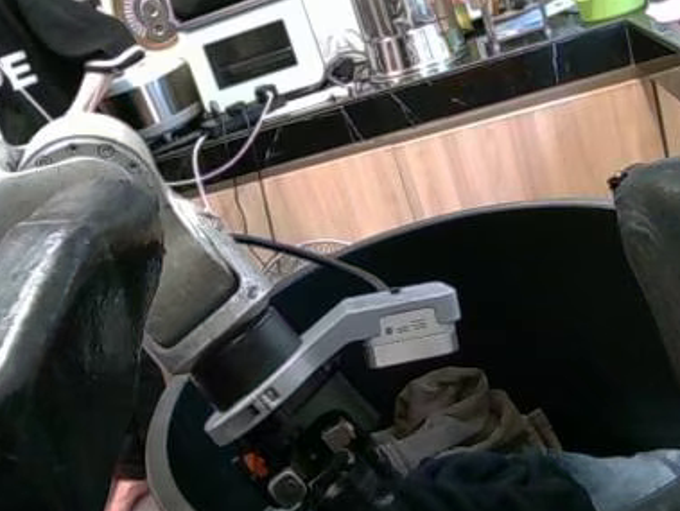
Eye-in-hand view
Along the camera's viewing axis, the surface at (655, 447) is 45.4 centimeters out.
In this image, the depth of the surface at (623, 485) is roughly 39.7 centimeters.
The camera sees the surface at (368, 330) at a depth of 28.5 centimeters.
